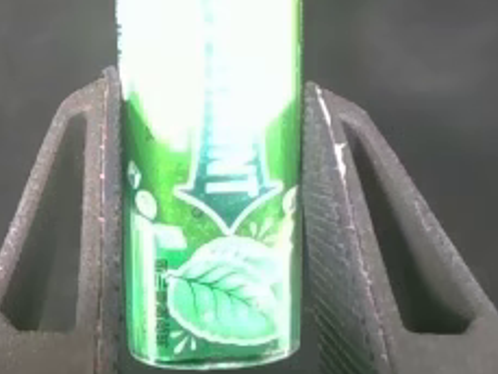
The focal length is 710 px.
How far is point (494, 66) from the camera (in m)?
0.138
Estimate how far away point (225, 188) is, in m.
0.107
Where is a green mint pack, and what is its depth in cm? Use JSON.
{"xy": [205, 5], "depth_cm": 10.4}
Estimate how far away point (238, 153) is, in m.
0.106
